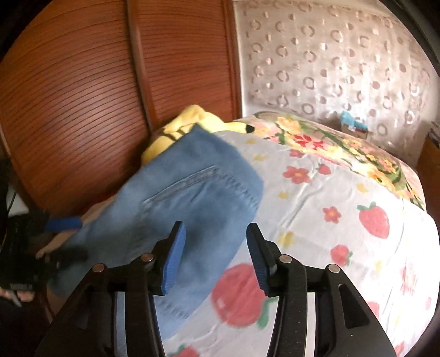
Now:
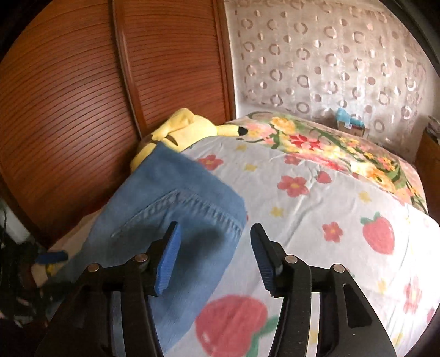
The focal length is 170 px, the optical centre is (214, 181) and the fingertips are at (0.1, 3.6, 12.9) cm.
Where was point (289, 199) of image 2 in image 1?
[293, 186]
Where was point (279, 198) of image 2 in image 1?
[284, 184]
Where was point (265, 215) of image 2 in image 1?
[272, 198]
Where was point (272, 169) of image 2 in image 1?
[279, 160]
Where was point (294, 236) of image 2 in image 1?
[297, 216]
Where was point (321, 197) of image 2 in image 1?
[322, 185]
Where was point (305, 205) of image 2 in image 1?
[307, 191]
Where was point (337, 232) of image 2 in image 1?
[336, 215]
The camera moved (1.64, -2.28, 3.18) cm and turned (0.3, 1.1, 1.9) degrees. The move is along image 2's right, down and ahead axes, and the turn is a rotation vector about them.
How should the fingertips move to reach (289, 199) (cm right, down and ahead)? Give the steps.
In image 1: (293, 186)
Lens distortion: too large to triangulate
Depth by eye ≈ 23.7 cm
Right of the camera ≈ 11.3 cm
Down from the camera ≈ 2.7 cm
From the fingertips = (right, down, depth) − fingertips = (11.3, 2.7, 23.7) − (0.1, 3.6, 12.9) = (11.2, -0.9, 10.8) cm
Is that point where the fingertips would close? no
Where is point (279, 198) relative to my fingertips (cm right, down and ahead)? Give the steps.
In image 1: (284, 184)
Lens distortion: too large to triangulate
Depth by eye ≈ 24.2 cm
Right of the camera ≈ 9.8 cm
Down from the camera ≈ 2.6 cm
From the fingertips = (right, down, depth) − fingertips = (9.8, 2.6, 24.2) − (0.1, 3.6, 12.9) = (9.7, -1.0, 11.3) cm
Is that point where the fingertips would close? no
